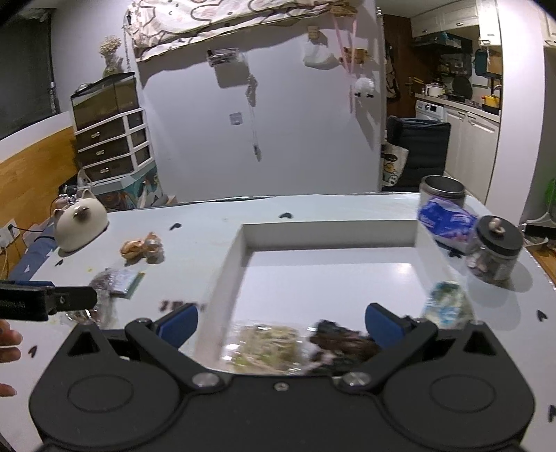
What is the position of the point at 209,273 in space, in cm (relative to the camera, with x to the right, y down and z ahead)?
(-12.4, 5.4, 42.5)

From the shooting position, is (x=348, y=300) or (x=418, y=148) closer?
(x=348, y=300)

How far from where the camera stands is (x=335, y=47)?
84.5cm

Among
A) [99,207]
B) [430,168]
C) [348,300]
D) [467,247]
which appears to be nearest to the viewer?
[348,300]

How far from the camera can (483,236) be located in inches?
12.43

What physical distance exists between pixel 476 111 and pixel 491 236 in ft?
6.37

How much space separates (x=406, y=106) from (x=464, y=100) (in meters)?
0.87

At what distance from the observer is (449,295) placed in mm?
256

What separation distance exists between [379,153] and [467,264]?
0.90 metres

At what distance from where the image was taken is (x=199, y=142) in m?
1.15

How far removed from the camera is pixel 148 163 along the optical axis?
112.8 cm

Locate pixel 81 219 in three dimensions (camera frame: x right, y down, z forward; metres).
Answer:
(-0.519, -0.057, 0.517)

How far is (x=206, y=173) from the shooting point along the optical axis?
1239mm

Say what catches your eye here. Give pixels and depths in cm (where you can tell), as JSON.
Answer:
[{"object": "cream cat-shaped pot", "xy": [80, 218], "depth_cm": 51.6}, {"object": "metal tin", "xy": [441, 187]}, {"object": "tan scrunchie", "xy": [140, 247], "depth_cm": 46.7}, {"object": "black-lidded glass jar", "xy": [495, 249]}, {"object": "white open box", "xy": [330, 231], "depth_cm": 43.6}, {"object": "blue tissue pack", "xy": [443, 218], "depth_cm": 41.9}]

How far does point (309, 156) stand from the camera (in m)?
1.16

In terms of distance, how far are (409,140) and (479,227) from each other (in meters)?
0.96

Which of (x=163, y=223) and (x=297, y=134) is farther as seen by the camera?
(x=297, y=134)

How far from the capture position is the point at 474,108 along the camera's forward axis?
1433 mm
